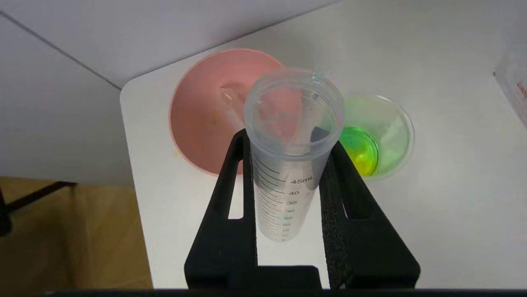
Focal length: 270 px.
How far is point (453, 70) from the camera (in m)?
0.35
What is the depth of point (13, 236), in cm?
121.2
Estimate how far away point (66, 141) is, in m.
0.53
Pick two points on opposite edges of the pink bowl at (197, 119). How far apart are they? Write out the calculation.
Physical size ≈ 14.0 cm
Opposite edges: (182, 155), (245, 49)
Apparent size = sqrt((245 - 182)^2 + (155 - 49)^2) = 123 px
